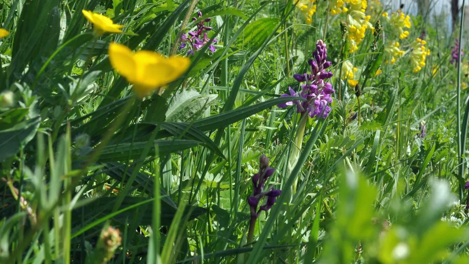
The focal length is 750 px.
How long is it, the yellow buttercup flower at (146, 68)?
2.6 cm
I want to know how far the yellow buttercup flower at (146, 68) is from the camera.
25.8 cm
